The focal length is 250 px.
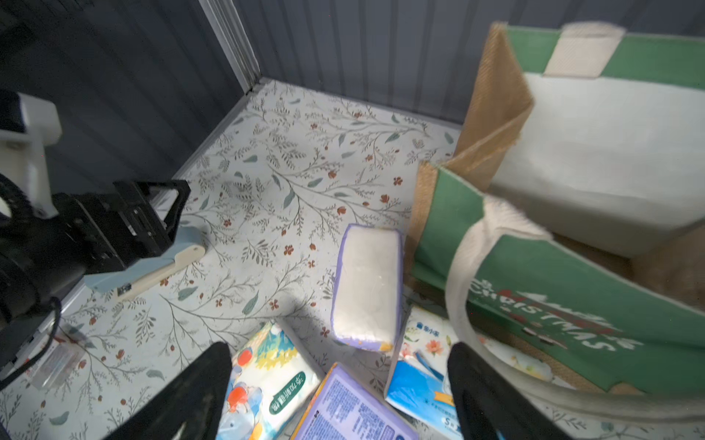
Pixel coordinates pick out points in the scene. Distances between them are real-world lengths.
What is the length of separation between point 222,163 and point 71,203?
33.0 centimetres

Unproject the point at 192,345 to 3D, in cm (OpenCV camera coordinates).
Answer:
(-20.9, 16.9, 34.6)

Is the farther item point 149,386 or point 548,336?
point 149,386

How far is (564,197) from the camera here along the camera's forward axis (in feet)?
0.91

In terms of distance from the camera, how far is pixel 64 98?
367 millimetres

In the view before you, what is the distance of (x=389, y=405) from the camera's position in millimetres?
245

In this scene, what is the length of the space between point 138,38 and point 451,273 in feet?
1.93

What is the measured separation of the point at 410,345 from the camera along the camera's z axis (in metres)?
0.25

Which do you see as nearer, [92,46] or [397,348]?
[397,348]

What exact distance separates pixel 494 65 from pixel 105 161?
0.59 metres

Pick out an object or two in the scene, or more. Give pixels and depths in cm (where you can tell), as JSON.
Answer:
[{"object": "lavender pack", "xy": [367, 282], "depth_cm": 22.2}, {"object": "canvas bag", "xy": [572, 289], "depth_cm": 14.4}, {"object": "white rope handle", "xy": [464, 267]}, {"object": "cartoon-printed pack", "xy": [267, 380], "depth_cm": 26.4}, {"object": "white-blue-orange pack", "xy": [420, 365], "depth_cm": 24.3}]

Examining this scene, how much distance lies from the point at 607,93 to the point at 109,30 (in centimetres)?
63.5

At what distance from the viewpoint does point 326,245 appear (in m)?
0.39

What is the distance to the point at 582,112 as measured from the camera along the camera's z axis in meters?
0.21

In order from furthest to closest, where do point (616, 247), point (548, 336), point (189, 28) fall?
point (189, 28) > point (616, 247) > point (548, 336)

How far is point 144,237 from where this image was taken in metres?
0.21

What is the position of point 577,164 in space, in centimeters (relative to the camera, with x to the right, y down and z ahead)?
(23.2, -4.7, 24.2)

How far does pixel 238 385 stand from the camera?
0.27 meters
